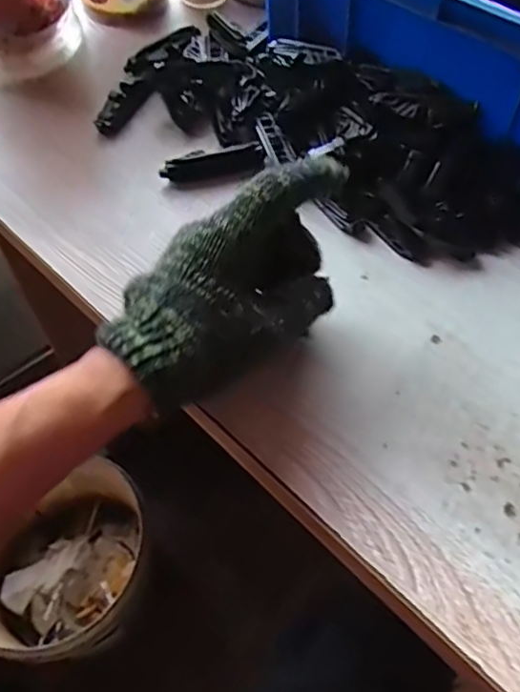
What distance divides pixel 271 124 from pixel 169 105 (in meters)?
0.092

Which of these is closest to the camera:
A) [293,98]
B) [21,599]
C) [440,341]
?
[440,341]

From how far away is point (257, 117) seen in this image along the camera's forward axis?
0.502 m

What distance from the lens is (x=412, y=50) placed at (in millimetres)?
455

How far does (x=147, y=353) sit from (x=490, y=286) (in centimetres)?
24.6

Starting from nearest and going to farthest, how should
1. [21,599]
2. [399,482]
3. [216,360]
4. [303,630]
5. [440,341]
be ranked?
[216,360] → [399,482] → [440,341] → [303,630] → [21,599]

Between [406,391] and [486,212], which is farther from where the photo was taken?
[486,212]

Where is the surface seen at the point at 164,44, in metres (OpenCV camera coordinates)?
(-0.086, -0.271, 0.557)

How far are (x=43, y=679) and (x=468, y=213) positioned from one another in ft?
2.825

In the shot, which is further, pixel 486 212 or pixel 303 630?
pixel 303 630

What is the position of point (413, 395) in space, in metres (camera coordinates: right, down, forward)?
(0.094, 0.030, 0.386)

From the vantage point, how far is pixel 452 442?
36.8 cm

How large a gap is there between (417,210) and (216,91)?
0.206 meters

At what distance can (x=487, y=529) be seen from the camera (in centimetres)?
34.3

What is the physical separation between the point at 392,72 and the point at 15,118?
0.341m

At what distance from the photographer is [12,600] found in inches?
35.95

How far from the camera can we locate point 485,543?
33.9 centimetres

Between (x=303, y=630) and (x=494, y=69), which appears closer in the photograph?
(x=494, y=69)

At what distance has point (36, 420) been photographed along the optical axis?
0.307 metres

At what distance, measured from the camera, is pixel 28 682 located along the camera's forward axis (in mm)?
896

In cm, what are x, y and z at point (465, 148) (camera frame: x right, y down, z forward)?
(14.7, -14.2, 44.2)

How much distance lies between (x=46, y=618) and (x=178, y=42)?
795 millimetres

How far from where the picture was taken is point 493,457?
0.363 m
